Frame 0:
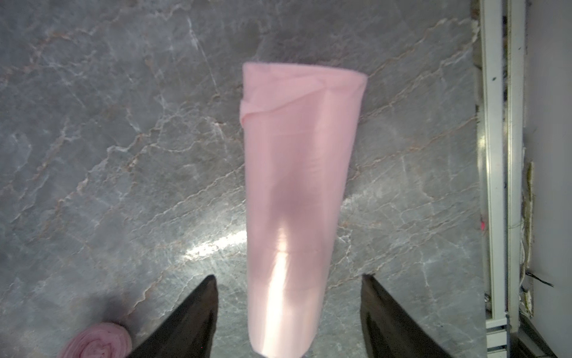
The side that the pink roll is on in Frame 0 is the left.
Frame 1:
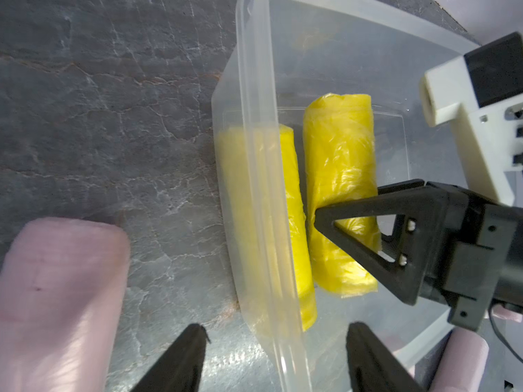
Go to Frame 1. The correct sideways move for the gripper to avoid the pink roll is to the left.
